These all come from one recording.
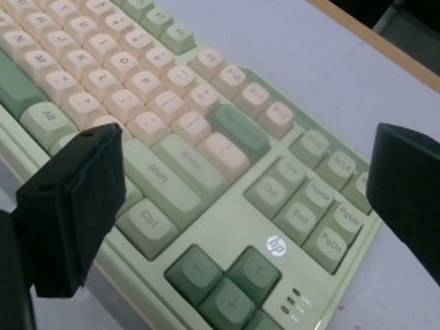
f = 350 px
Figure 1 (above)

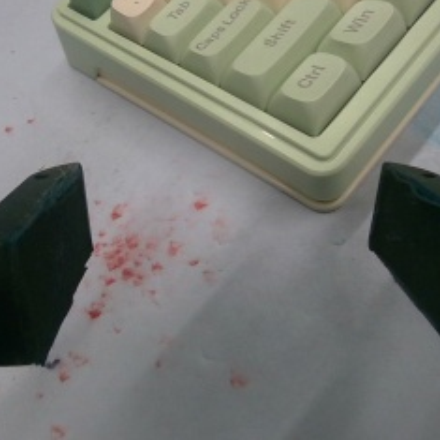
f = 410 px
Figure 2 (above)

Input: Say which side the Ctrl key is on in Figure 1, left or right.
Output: left
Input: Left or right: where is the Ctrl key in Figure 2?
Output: right
